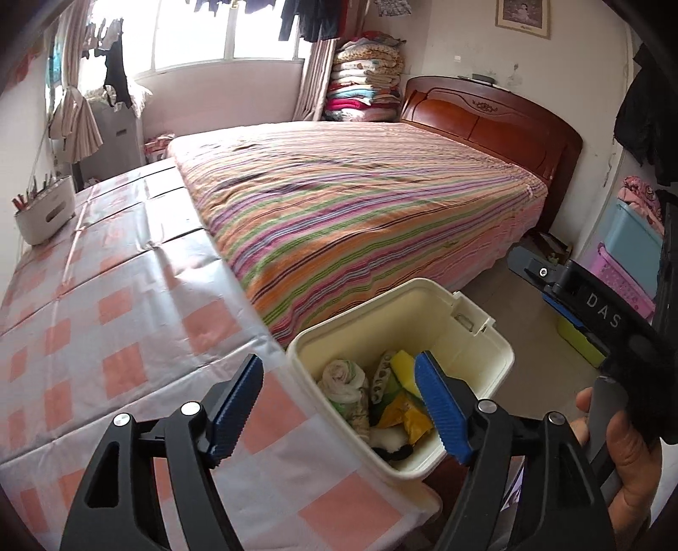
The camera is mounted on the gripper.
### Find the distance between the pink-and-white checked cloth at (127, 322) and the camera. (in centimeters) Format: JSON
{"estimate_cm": 23.1}

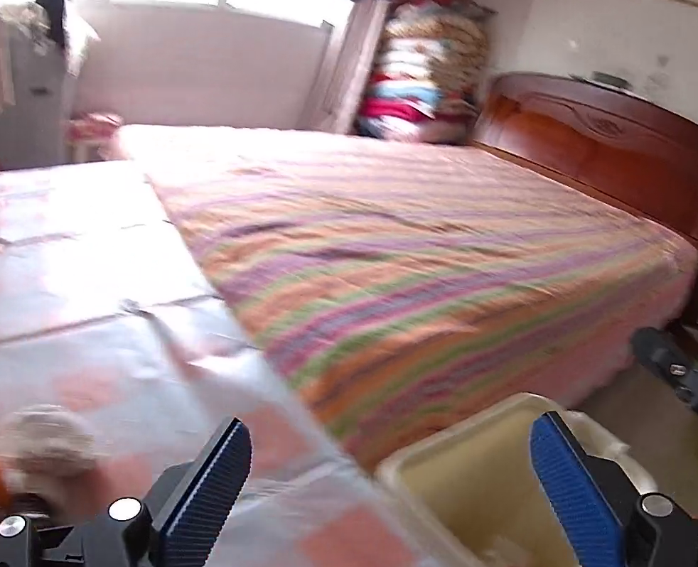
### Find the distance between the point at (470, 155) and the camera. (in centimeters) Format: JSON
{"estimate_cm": 221.5}

